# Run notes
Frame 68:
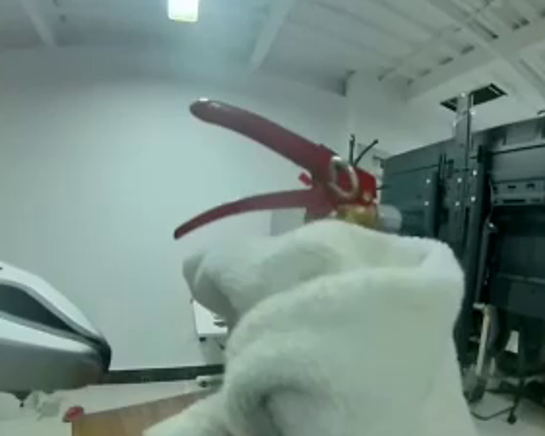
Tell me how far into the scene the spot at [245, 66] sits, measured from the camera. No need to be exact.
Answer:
2.7 m.
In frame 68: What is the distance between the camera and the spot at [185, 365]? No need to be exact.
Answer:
2.3 m.
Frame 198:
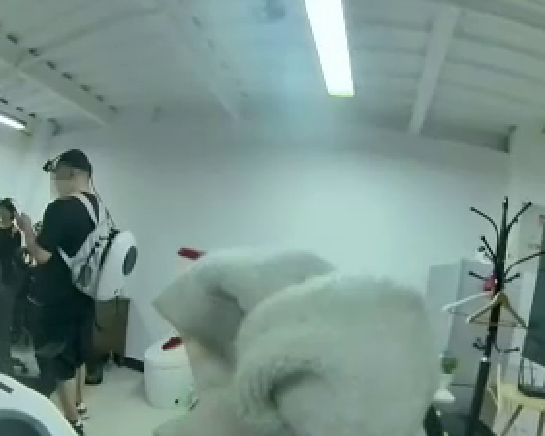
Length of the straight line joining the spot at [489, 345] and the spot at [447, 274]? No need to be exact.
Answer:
0.9 m.
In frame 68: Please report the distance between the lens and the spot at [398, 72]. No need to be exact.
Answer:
2.7 m.
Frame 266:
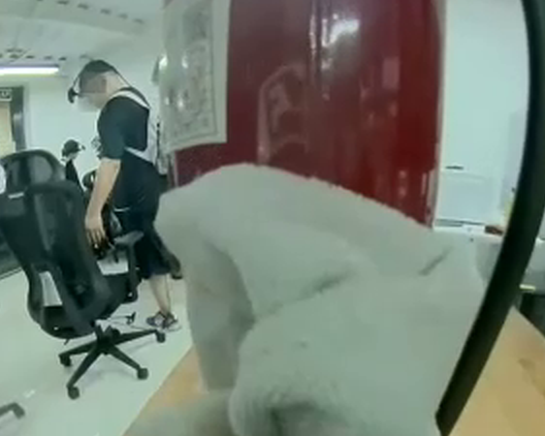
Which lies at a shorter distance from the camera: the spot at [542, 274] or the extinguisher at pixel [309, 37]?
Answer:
The extinguisher at pixel [309, 37].
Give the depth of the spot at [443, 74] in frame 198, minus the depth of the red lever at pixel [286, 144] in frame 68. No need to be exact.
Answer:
1.9 m.
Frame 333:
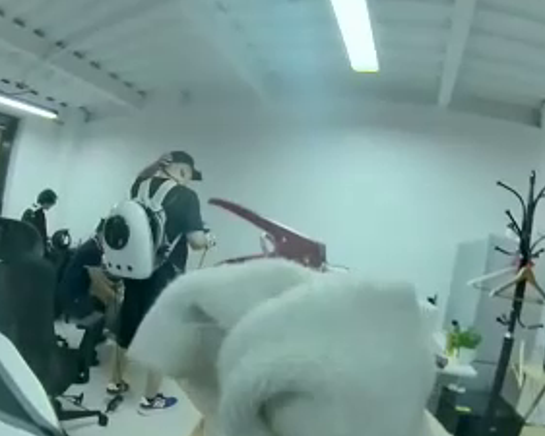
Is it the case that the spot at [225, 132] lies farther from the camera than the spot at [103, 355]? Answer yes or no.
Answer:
Yes.
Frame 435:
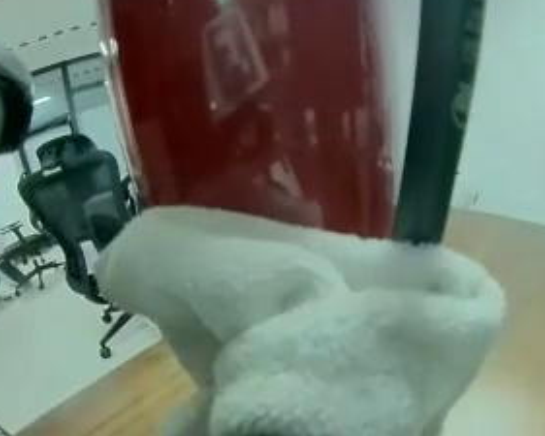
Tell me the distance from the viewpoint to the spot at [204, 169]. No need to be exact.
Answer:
0.1 m.
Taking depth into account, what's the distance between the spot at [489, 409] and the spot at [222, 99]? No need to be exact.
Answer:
0.3 m.
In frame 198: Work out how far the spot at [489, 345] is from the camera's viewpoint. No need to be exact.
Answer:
1.0 m.
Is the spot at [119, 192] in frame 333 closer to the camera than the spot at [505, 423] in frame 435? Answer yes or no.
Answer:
No.
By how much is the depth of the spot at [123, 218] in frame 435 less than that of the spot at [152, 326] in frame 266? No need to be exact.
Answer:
0.6 m.
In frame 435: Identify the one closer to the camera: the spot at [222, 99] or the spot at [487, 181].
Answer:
The spot at [222, 99].
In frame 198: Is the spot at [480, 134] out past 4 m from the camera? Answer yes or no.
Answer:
No.
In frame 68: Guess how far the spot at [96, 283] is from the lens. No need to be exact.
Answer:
2.2 m.
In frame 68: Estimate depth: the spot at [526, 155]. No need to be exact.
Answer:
0.8 m.
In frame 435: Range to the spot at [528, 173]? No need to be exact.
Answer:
1.7 m.
